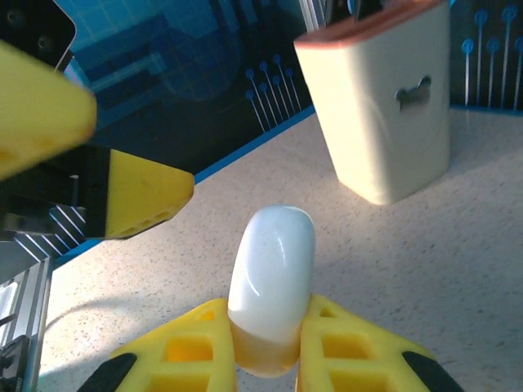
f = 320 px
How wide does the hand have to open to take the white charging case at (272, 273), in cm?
approximately 2.0cm

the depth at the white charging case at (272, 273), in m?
approximately 0.076m

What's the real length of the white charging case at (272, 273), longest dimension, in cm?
approximately 4.4cm

